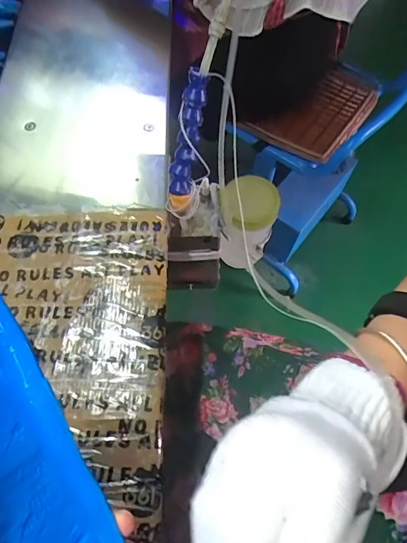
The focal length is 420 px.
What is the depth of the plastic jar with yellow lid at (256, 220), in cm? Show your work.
Opposite edges: (245, 175), (245, 269)
Real span ≈ 12.4 cm
Span in the image = 269 - 175 = 94 px
Depth = focal length · real span / span in the image = 420 · 12.4 / 94 = 55.4 cm
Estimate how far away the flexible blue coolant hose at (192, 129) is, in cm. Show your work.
Opposite edges: (198, 69), (176, 212)
Real span ≈ 15.3 cm
Span in the image = √((198 - 176)² + (212 - 69)²) = 145 px
Depth = focal length · real span / span in the image = 420 · 15.3 / 145 = 44.3 cm
